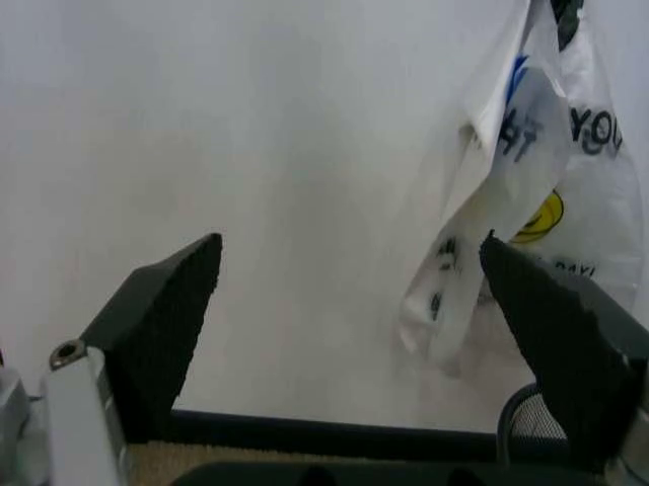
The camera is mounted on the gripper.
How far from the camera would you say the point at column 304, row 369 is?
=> 532mm.
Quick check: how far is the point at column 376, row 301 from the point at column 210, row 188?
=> Best guess: 275mm.
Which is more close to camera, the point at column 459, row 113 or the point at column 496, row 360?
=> The closer one is the point at column 459, row 113.
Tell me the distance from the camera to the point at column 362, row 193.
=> That's 464mm.
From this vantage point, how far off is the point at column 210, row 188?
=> 463mm.
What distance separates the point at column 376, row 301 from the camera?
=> About 504mm.
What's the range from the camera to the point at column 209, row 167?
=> Looks like 456mm.
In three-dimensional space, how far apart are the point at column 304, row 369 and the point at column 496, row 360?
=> Close to 307mm.
